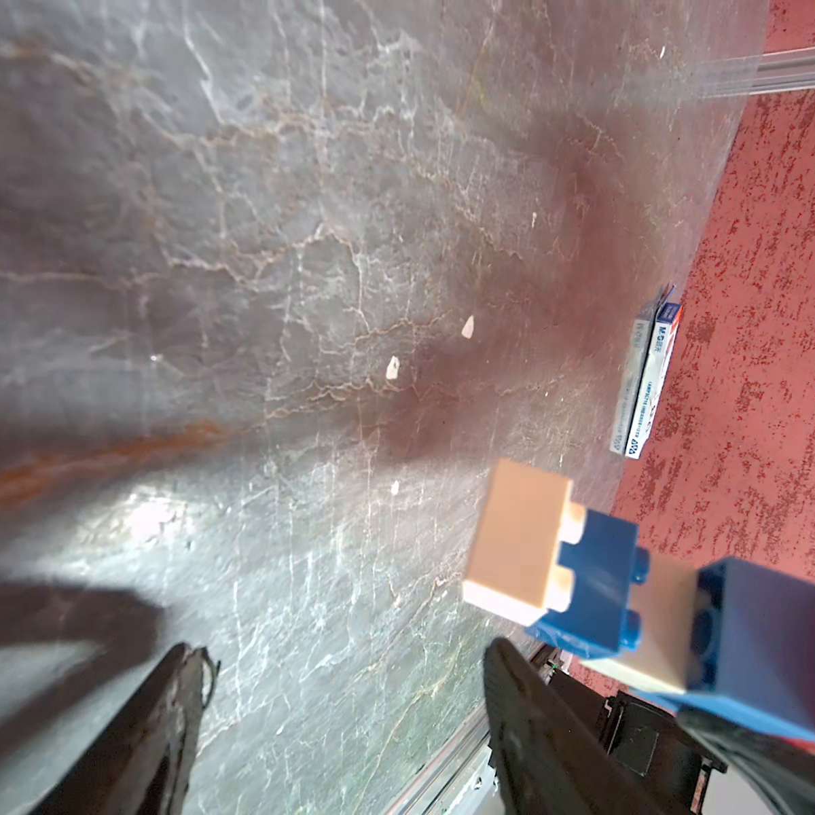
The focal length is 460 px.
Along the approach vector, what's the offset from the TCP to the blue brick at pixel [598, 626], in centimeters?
1.5 cm.
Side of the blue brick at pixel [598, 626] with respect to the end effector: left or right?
Right.
